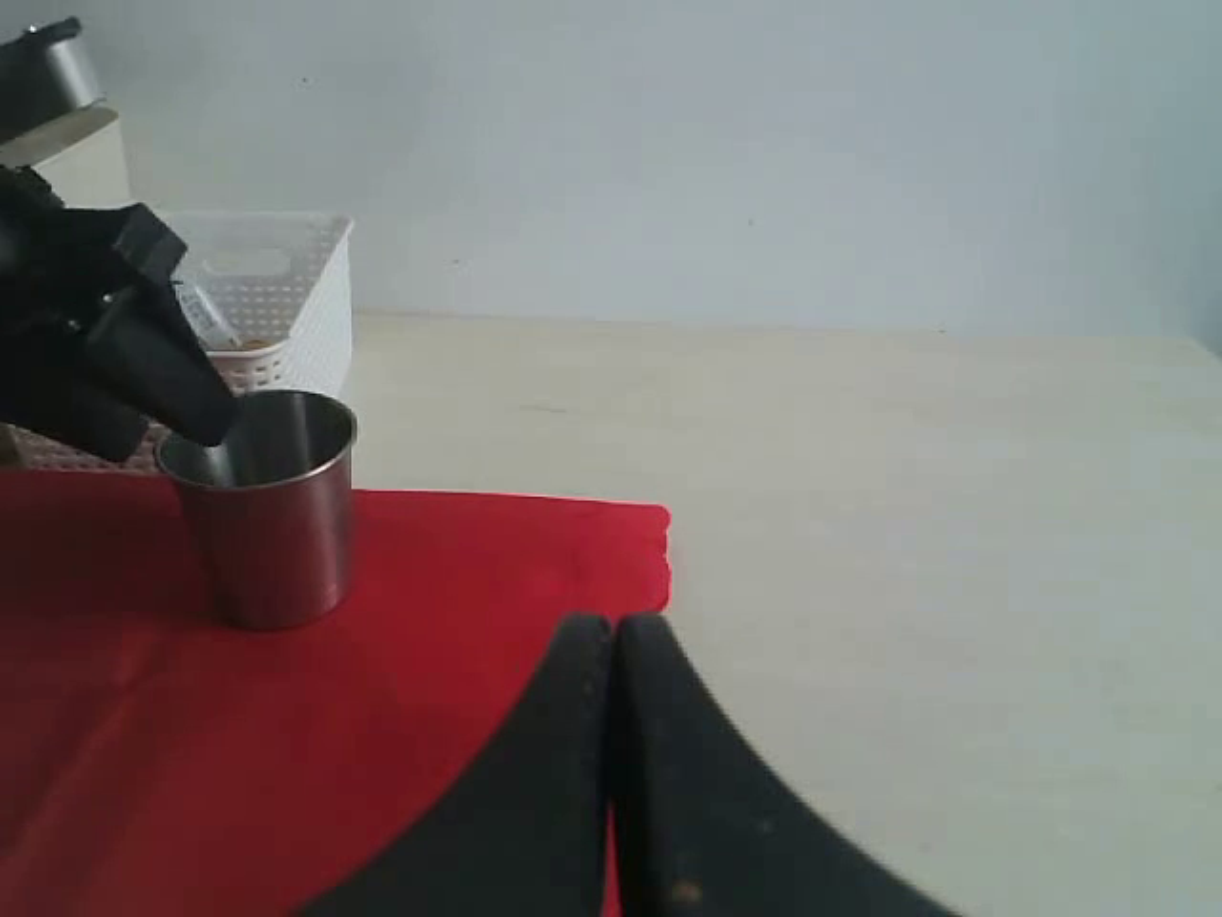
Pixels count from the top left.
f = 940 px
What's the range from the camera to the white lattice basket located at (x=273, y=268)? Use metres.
0.629m
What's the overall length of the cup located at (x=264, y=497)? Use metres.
0.100m
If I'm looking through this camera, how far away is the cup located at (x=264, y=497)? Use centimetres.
35.8cm
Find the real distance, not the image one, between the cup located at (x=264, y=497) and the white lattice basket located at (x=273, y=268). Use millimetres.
315mm
